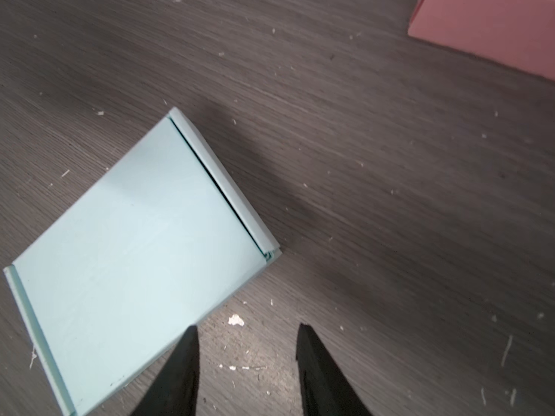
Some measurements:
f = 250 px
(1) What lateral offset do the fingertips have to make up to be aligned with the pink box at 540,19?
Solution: 13.9 cm to the right
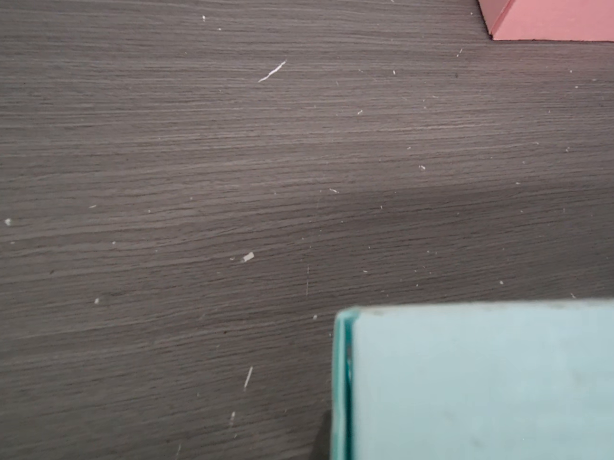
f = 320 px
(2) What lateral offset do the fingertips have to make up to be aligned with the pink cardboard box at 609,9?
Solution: 20.2 cm to the right
